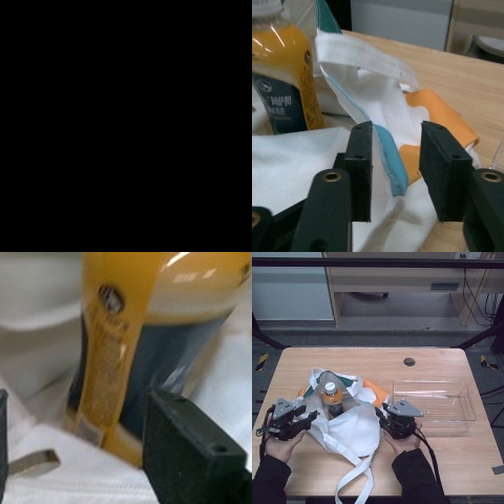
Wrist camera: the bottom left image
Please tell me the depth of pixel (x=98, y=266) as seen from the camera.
13.1 cm.
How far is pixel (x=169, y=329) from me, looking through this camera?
13.6 cm.
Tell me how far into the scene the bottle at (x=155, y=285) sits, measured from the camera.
12.5 cm.
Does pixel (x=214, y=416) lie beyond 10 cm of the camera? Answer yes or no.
Yes.
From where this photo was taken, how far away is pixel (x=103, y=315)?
14.0 cm.
